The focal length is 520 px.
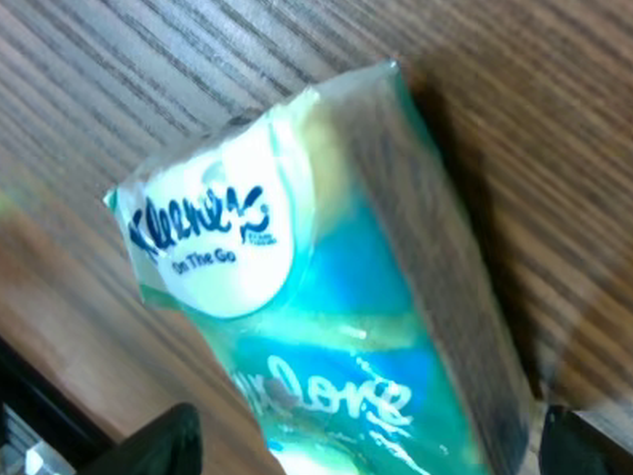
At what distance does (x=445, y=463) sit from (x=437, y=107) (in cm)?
5.4

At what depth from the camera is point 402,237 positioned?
2.64 inches

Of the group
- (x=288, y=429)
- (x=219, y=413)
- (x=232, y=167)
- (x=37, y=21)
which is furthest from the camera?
(x=219, y=413)

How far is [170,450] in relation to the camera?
8.3 cm

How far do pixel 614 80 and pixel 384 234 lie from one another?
0.036m

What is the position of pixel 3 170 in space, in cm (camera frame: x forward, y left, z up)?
(17.4, 9.8, 2.1)

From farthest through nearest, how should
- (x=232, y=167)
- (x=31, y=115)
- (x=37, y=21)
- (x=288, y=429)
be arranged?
(x=31, y=115) > (x=37, y=21) > (x=288, y=429) > (x=232, y=167)

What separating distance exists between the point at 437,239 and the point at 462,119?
2.0 cm

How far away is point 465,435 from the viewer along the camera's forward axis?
0.239ft

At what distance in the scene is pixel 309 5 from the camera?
84 millimetres

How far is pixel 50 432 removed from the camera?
0.813 feet

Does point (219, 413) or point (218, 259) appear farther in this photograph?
point (219, 413)

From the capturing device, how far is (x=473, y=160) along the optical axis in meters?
0.081

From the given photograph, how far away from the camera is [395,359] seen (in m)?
0.068

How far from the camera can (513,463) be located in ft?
0.275

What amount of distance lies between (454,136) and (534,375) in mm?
48

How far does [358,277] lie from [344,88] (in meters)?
0.024

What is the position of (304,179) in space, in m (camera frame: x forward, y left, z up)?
(0.061, 0.001, 0.007)

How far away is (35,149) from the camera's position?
0.512 ft

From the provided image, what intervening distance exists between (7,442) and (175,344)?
0.160m

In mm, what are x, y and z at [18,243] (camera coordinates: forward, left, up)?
(197, 106, -2)

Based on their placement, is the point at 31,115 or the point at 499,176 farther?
the point at 31,115

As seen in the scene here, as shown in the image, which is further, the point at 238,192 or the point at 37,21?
the point at 37,21
